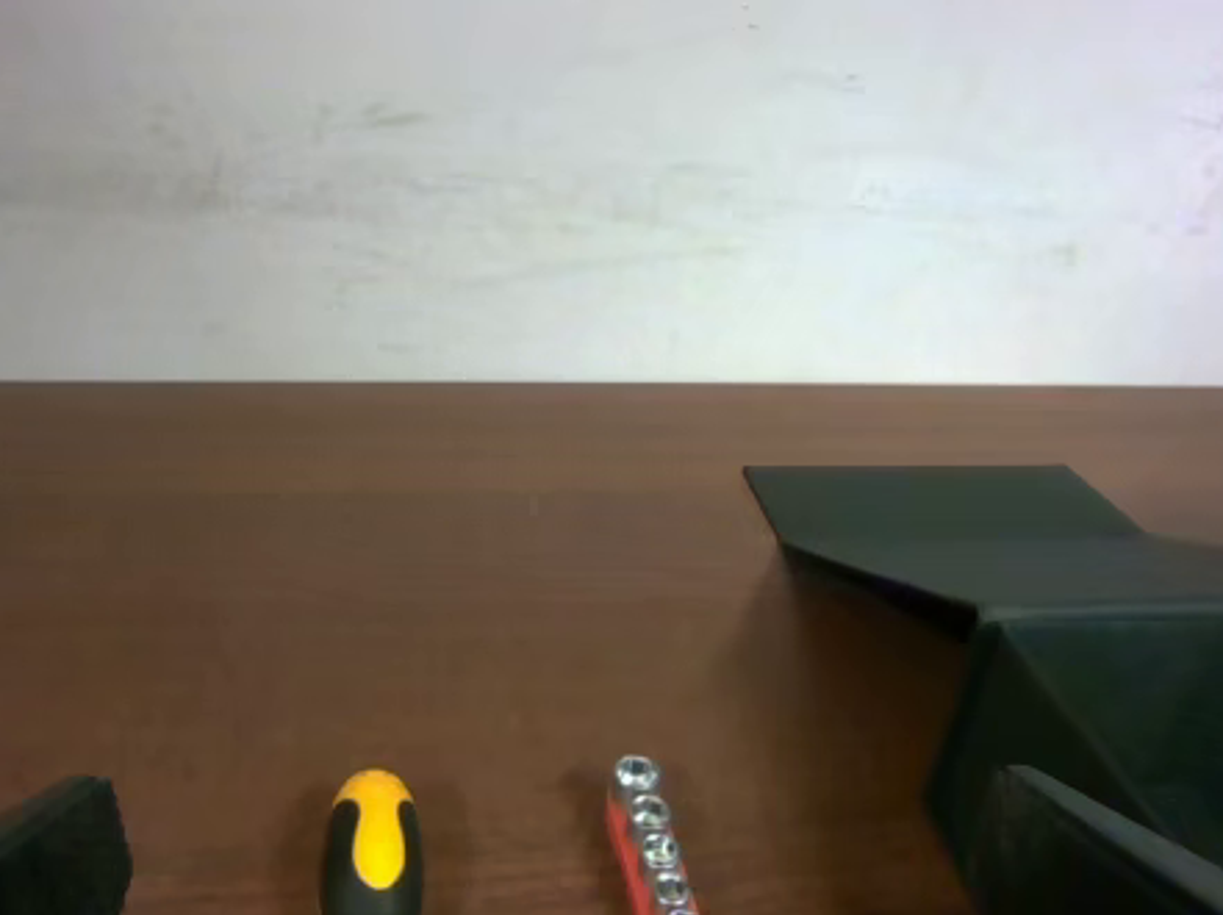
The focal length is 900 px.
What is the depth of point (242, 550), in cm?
43.3
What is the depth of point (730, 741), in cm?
34.0
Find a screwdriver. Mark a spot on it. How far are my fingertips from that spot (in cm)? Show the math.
Where the fingertips would meet: at (548, 820), depth ≈ 9.5 cm
Screwdriver: at (373, 863), depth ≈ 25.1 cm
Ahead = object depth - fingertip depth = 25.1 - 9.5 = 15.6 cm
Right of the fingertips ≈ -5.1 cm
Down from the fingertips ≈ 6.7 cm
Straight-line distance = sqrt(ahead^2 + right^2 + down^2) = sqrt(15.6^2 + (-5.1)^2 + 6.7^2) = 17.7 cm
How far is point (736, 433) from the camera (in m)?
0.57
